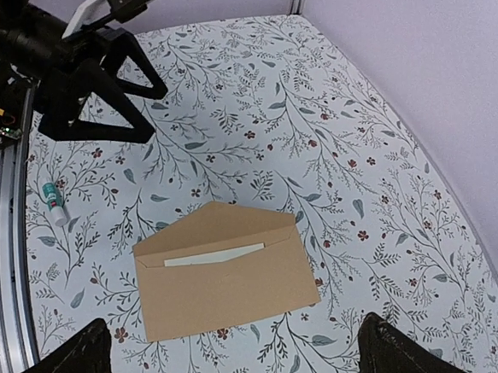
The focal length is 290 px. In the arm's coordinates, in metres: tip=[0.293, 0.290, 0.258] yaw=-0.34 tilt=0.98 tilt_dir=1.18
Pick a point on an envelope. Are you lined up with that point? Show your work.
Envelope: pixel (198, 299)
Going straight down, the gripper lands at: (220, 342)
Gap right in the picture: about -0.025 m
Gap up in the picture: about 0.054 m
Picture right, in the arm's axes = (cos(yaw), sin(yaw)) = (cos(-0.34), sin(-0.34)) = (0.943, -0.333)
Picture up, in the arm's axes = (-sin(yaw), cos(yaw)) = (0.333, 0.943)
Move = gap right * picture right + gap up * picture up = -0.025 * (0.943, -0.333) + 0.054 * (0.333, 0.943) = (-0.006, 0.059) m
Target = tip + move = (0.293, 0.290) + (-0.006, 0.059) = (0.287, 0.349) m
Distance to move = sqrt((-0.006)^2 + 0.059^2) = 0.059 m
Lined up (within 0.02 m)? 0.059 >= 0.02, so no
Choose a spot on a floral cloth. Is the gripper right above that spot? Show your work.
Floral cloth: pixel (268, 122)
Going straight down, the gripper lands at: (220, 342)
Gap right in the picture: about 0.085 m
Gap up in the picture: about 0.340 m
Picture right, in the arm's axes = (cos(yaw), sin(yaw)) = (cos(-0.34), sin(-0.34)) = (0.943, -0.333)
Picture up, in the arm's axes = (-sin(yaw), cos(yaw)) = (0.333, 0.943)
Move = gap right * picture right + gap up * picture up = 0.085 * (0.943, -0.333) + 0.340 * (0.333, 0.943) = (0.193, 0.292) m
Target = tip + move = (0.293, 0.290) + (0.193, 0.292) = (0.486, 0.582) m
Distance to move = sqrt(0.193^2 + 0.292^2) = 0.350 m
Lined up (within 0.02 m)? 0.350 >= 0.02, so no
